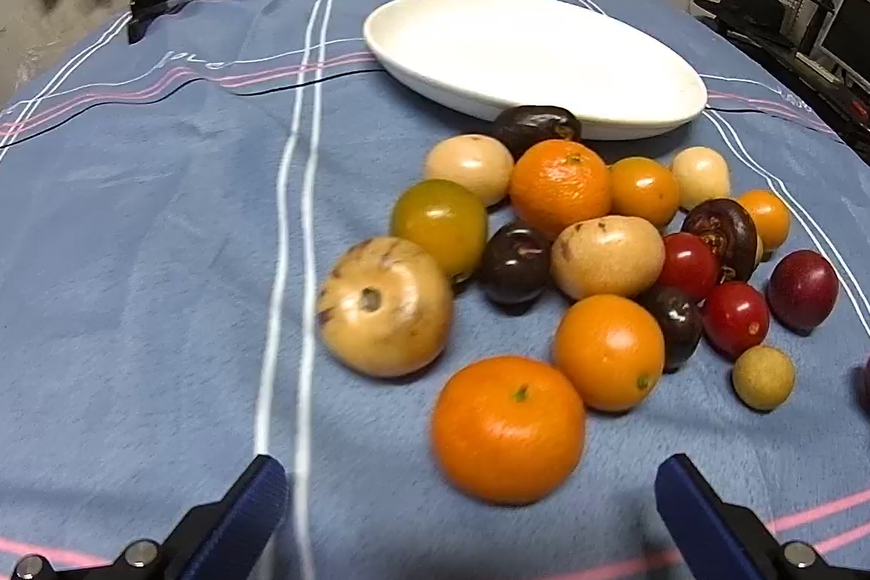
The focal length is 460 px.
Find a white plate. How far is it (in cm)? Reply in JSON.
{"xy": [479, 51], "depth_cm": 31.7}
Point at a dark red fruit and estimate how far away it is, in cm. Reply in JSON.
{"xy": [805, 288], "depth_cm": 17.4}
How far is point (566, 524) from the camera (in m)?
0.125
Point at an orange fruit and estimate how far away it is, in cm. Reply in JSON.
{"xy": [508, 420], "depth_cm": 11.7}
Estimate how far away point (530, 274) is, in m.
0.165
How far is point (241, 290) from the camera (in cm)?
16.6
